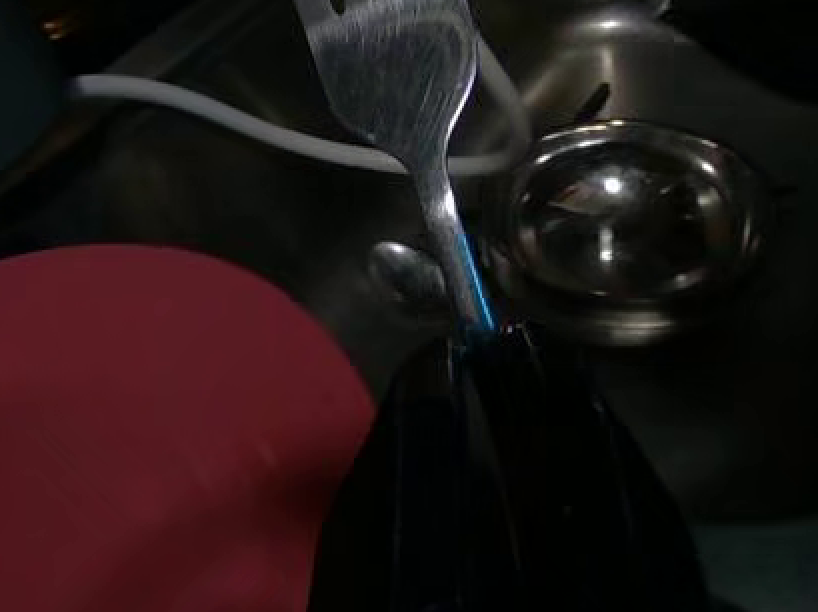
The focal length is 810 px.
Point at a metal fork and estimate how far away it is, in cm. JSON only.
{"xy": [393, 55], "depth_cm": 11.5}
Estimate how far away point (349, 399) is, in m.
0.176
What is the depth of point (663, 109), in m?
0.604
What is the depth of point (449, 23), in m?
0.113
